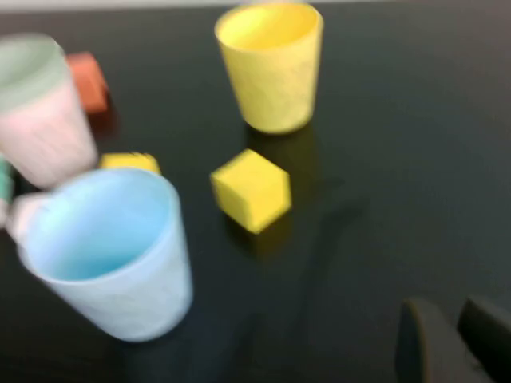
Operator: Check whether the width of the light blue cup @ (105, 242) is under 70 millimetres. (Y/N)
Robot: N.
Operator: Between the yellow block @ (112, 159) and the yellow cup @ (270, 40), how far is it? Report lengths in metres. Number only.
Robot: 0.156
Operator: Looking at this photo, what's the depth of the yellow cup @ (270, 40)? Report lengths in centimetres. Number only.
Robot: 38.6
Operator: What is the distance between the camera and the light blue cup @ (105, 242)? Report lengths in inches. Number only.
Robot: 11.1
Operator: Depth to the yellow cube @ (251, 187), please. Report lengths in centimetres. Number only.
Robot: 30.0
